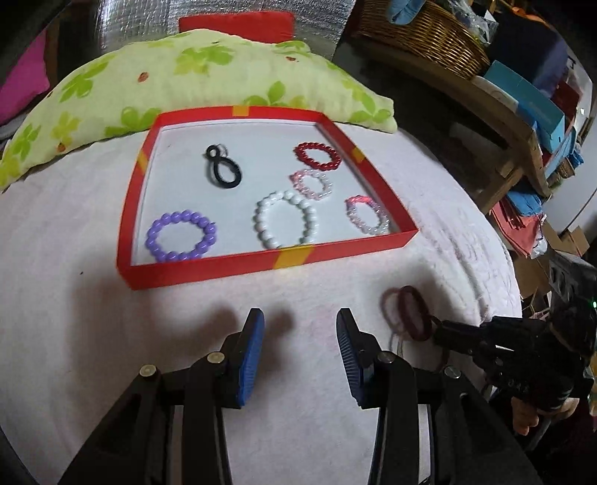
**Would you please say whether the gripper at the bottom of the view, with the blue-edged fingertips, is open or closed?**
It is open

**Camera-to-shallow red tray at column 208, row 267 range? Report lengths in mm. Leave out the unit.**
145

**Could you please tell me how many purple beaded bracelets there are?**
One

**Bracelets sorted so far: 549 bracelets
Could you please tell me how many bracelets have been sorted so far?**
So far, 549 bracelets have been sorted.

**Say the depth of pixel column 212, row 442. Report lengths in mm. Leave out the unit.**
42

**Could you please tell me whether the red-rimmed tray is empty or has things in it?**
It has things in it

